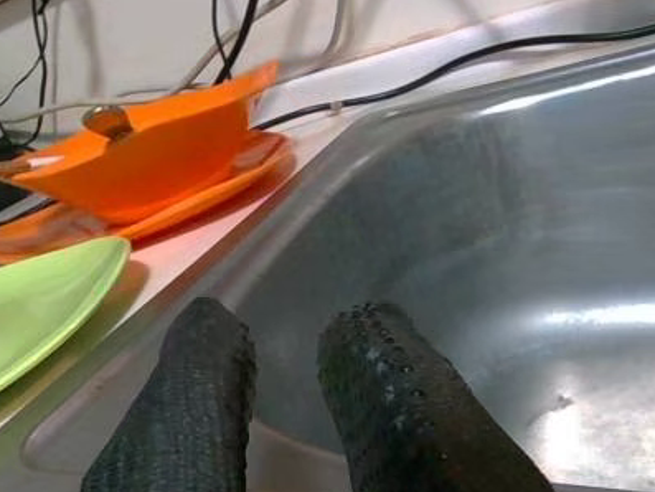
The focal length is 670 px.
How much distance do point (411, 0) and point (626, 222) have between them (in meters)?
0.24

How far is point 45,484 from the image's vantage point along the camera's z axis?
163 millimetres

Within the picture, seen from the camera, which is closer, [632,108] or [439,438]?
[439,438]

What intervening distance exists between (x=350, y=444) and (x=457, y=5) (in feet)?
1.63

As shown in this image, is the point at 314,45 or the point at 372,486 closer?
the point at 372,486

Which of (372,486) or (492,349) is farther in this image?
(492,349)

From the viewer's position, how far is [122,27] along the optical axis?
2.041 ft

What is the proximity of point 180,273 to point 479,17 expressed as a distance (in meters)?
0.35

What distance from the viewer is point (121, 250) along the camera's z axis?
30.3 cm

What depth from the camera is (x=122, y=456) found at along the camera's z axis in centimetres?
6.4

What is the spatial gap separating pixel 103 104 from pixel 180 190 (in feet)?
1.03

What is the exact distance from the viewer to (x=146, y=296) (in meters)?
0.28

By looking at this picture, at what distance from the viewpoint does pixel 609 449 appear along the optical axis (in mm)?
371

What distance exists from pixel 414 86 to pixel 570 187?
157 mm

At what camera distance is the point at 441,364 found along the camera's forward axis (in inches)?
3.28

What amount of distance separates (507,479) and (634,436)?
1.157 ft

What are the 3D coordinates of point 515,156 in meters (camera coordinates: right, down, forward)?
(0.118, -0.057, 0.436)

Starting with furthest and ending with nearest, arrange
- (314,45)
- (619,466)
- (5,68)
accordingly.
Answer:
(5,68) → (314,45) → (619,466)

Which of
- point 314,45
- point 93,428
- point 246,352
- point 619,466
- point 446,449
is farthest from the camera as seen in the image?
point 314,45

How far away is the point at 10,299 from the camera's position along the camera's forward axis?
32.7cm

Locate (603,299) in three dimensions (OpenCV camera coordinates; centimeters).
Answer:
(17.8, 3.5, 44.7)

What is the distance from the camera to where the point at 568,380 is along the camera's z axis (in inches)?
16.71

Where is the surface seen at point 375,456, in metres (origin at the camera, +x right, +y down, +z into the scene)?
(0.006, 0.025, 0.078)
